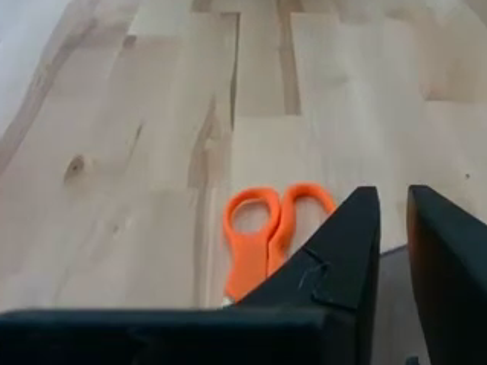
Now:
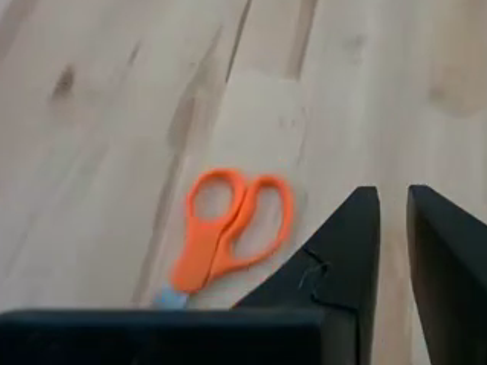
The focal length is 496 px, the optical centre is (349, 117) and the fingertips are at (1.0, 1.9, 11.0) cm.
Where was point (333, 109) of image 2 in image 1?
[341, 127]
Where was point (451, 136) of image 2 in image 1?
[462, 122]
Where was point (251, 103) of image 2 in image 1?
[260, 139]
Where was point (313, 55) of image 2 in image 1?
[307, 96]
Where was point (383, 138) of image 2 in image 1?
[399, 135]
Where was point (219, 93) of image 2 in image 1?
[227, 139]
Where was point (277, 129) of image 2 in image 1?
[293, 152]
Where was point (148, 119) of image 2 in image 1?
[166, 174]
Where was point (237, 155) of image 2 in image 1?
[261, 178]
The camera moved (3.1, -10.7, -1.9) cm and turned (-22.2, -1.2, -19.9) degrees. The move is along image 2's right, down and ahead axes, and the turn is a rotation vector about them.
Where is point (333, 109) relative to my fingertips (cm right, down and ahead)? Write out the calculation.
Match in image 1: (341, 127)
Lens distortion: small
Corrected for the turn = (341, 127) rotated by (22.2, 1.2, 19.9) degrees = (383, -71)
Disparity in y = -71 - 109 = -180 px
Pixels from centre = -71 - 117 = -188 px
Depth = (focal length × move down - pixels from centre × move ahead) / disparity = (496 × (-10.7) - (-188) × (-1.9)) / (-180) = (-5307.2 - 357.2) / (-180) = -5664.4 / (-180) = 31.5 cm
Right of the camera = (x - centre x) × depth / focal length = (333 - 349) × 31.5 / 496 = -1.0 cm
Down from the camera = (y - centre y) × depth / focal length = (109 - 117) × 31.5 / 496 = -0.5 cm
Offset = (right, down, depth) - fingertips = (-1.0, -0.5, 31.5) - (1.0, 1.9, 11.0) = (-2.0, -2.4, 20.5) cm
Between the fingers? no
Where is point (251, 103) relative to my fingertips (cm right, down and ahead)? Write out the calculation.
Match in image 1: (260, 139)
Lens distortion: small
Corrected for the turn = (260, 139) rotated by (22.2, 1.2, 19.9) degrees = (297, -89)
Disparity in y = -89 - 103 = -192 px
Pixels from centre = -89 - 117 = -206 px
Depth = (focal length × move down - pixels from centre × move ahead) / disparity = (496 × (-10.7) - (-206) × (-1.9)) / (-192) = (-5307.2 - 391.4) / (-192) = -5698.6 / (-192) = 29.7 cm
Right of the camera = (x - centre x) × depth / focal length = (251 - 349) × 29.7 / 496 = -5.9 cm
Down from the camera = (y - centre y) × depth / focal length = (103 - 117) × 29.7 / 496 = -0.8 cm
Offset = (right, down, depth) - fingertips = (-5.9, -0.8, 29.7) - (1.0, 1.9, 11.0) = (-6.9, -2.7, 18.7) cm
Between the fingers? no
